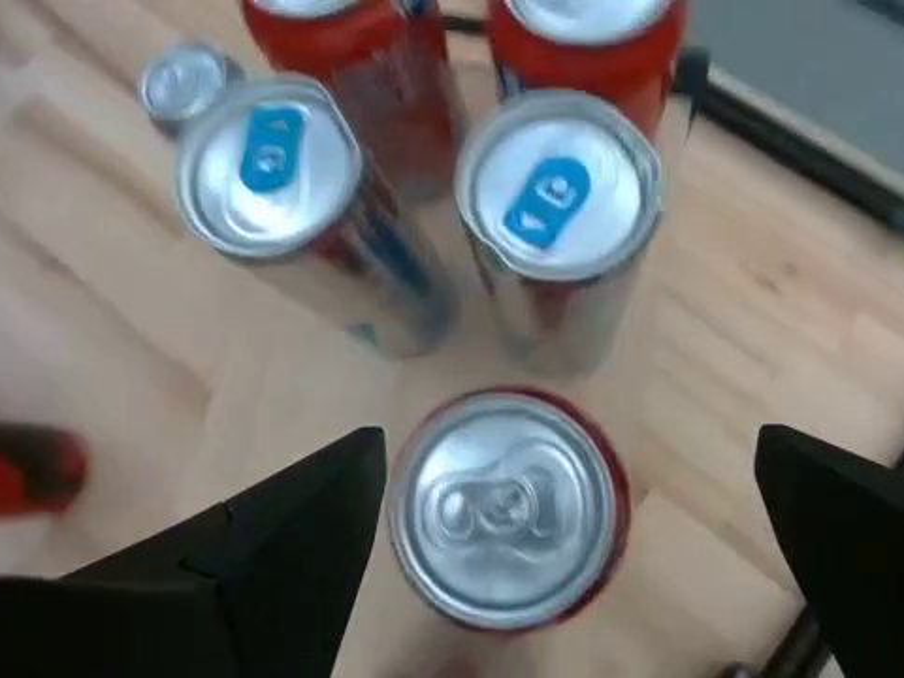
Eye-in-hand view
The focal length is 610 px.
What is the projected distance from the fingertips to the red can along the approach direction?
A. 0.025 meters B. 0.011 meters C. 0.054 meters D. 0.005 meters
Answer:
A
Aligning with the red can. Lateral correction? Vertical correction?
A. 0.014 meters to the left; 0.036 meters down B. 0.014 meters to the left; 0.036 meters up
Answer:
A
